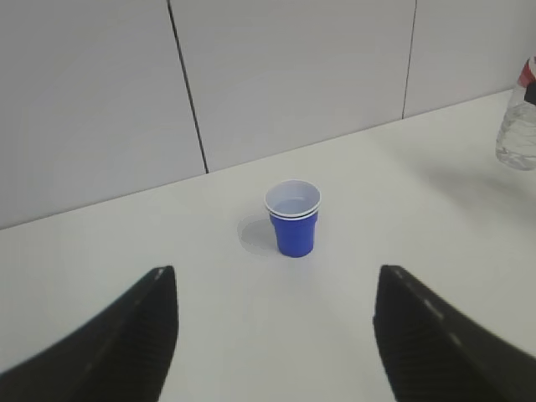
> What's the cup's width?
Approx. 0.059 meters
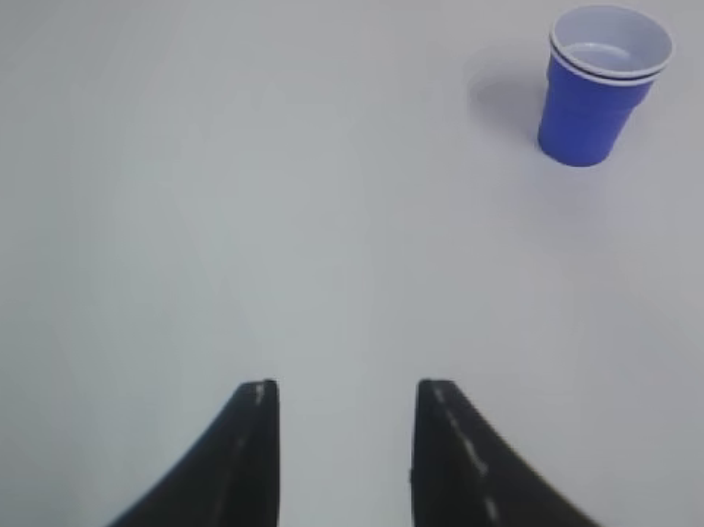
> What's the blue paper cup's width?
Approx. 0.061 meters
